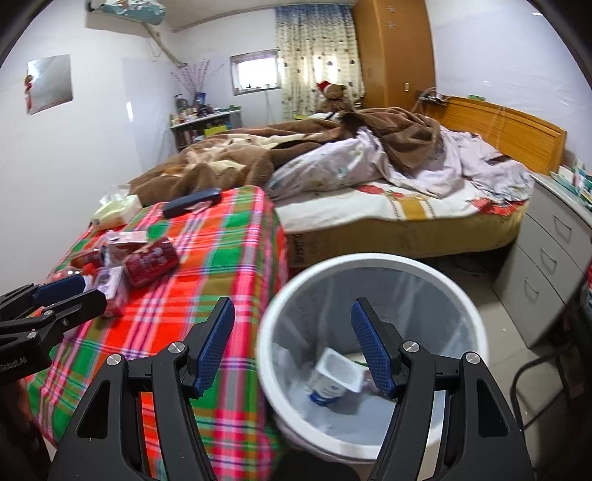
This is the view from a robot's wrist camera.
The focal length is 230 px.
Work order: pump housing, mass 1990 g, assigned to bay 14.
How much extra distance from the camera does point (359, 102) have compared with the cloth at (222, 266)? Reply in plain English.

Around 182.9cm, I think.

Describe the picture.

Two robot grippers reach over a table with a bright cloth and an open bin, with an unmade bed and drawers in the bedroom behind.

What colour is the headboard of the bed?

The headboard is an orange-brown wood colour.

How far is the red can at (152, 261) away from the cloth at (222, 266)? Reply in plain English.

Roughly 10.4cm in a straight line.

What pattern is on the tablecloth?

A multicoloured plaid check

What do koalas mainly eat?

Eucalyptus leaves

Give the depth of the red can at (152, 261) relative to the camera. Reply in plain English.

Roughly 27.9cm.

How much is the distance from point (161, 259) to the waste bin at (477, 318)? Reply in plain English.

About 40.6cm apart.

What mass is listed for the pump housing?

1990 g

